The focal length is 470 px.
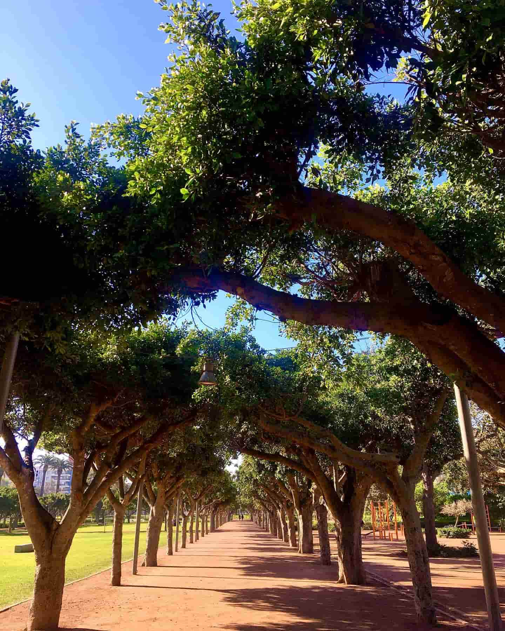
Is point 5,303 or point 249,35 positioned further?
point 5,303

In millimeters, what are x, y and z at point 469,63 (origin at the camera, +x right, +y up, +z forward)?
(1951, 2273, 4277)

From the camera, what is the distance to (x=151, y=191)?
5.55 m

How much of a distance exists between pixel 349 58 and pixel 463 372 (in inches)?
148

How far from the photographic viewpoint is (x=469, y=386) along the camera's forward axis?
5.54 metres

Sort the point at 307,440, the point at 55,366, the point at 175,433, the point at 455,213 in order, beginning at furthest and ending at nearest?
the point at 175,433, the point at 307,440, the point at 55,366, the point at 455,213

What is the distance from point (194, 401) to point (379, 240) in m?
9.38

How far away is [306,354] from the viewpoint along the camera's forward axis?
10.1 meters

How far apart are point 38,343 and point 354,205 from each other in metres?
6.74

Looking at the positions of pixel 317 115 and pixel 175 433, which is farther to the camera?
pixel 175 433

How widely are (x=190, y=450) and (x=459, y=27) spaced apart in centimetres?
1982

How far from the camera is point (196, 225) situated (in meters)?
5.96

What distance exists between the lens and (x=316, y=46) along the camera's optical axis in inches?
206

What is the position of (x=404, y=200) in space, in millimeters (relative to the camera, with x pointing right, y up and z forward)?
(2685, 2030, 8367)

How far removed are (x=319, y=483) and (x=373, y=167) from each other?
12.7m

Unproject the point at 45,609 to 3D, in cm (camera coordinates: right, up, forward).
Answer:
(-431, -611, 988)

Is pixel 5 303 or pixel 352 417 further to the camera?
pixel 352 417

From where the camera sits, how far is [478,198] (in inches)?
341

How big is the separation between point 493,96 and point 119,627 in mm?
12255

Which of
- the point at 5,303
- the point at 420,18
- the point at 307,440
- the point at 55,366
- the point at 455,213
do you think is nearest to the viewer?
the point at 420,18

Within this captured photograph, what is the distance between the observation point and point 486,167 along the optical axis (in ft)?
23.5

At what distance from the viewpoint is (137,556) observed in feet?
71.7

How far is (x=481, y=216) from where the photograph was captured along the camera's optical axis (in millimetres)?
8023
